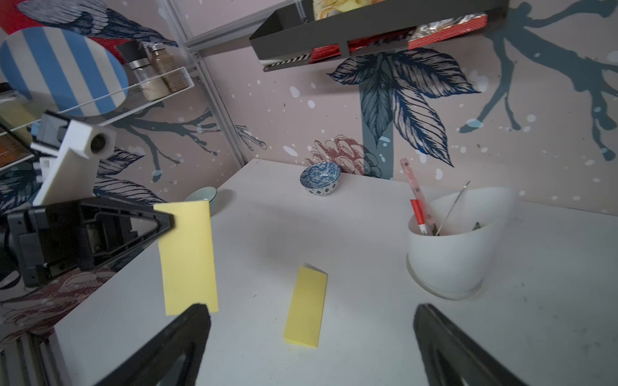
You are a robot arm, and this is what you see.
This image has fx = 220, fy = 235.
**Edge to edge, how wide is the blue patterned bowl? Tell me briefly.**
roughly 11.5 centimetres

**Between the blue patterned bowl at x=320, y=176 and the yellow paper at x=185, y=245, what's the distance? Tell me briefly.**
roughly 47.1 centimetres

